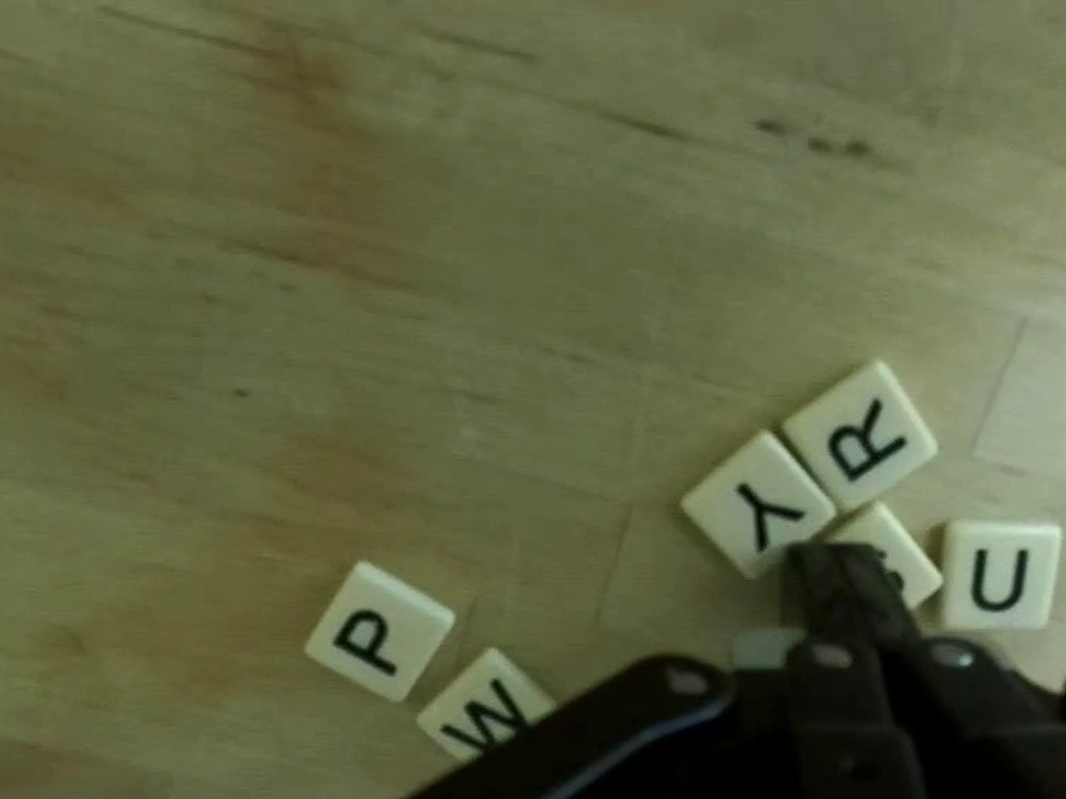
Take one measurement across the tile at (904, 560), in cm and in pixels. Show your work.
Physical size ≈ 2.0 cm
Endpoints: (850, 517), (939, 588)
Size in the image = √((939 - 850)² + (588 - 517)²) = 114 px
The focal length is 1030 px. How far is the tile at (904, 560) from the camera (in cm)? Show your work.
Depth = focal length · physical size / size in the image = 1030 · 2.0 / 114 = 18.1 cm
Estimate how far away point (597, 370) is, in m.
0.16
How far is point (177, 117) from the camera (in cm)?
14.9
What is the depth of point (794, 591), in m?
0.16
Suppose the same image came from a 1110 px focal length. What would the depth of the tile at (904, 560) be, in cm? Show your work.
Depth = focal length · physical size / size in the image = 1110 · 2.0 / 114 = 19.5 cm
